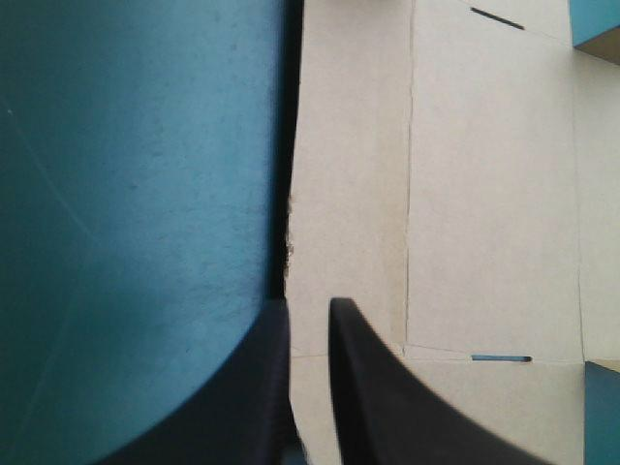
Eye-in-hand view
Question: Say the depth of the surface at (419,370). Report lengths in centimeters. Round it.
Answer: 34 centimeters.

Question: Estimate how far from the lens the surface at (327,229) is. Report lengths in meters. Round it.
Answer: 0.33 meters.

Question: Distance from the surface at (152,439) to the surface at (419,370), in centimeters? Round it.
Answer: 31 centimeters.

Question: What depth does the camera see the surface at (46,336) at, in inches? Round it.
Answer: 10 inches.

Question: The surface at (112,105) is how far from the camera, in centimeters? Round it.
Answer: 28 centimeters.

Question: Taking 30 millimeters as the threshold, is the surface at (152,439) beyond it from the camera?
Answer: Yep.

